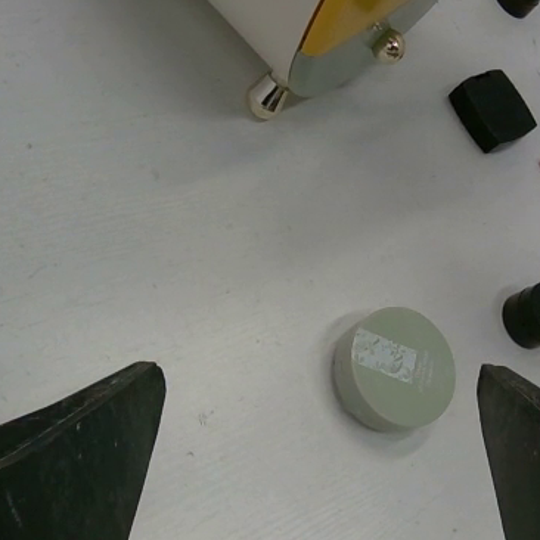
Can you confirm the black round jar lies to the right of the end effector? yes
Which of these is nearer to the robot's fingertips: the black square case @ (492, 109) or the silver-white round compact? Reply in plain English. The closer one is the silver-white round compact.
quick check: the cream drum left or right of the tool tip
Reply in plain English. That's left.
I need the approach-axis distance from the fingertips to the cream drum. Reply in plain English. About 21.4 cm.
